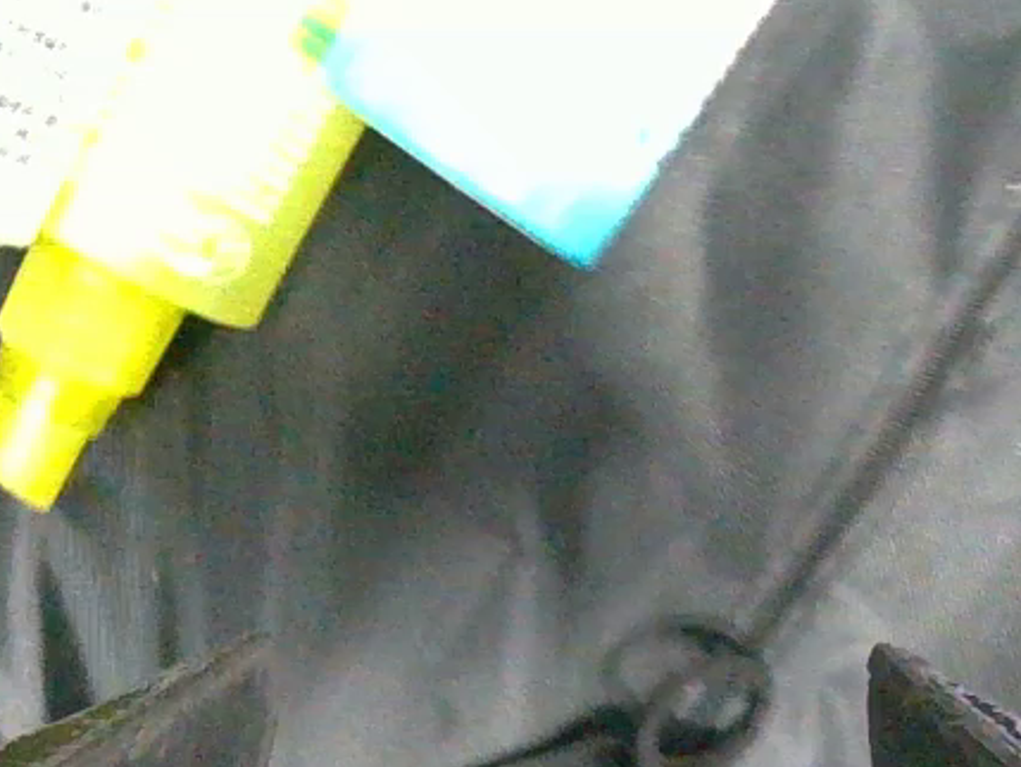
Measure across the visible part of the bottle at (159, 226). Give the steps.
Physical size ≈ 3.1 cm
Opposite edges: (72, 179), (275, 289)
Apparent size = √((275 - 72)² + (289 - 179)²) = 231 px
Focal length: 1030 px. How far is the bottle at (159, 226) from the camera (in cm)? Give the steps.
Distance = focal length × physical size / apparent size = 1030 × 3.1 / 231 = 13.8 cm
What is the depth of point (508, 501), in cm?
18.0
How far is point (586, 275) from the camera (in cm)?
17.1
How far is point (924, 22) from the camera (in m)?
0.168
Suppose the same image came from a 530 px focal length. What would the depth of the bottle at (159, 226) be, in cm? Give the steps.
Distance = focal length × physical size / apparent size = 530 × 3.1 / 231 = 7.1 cm
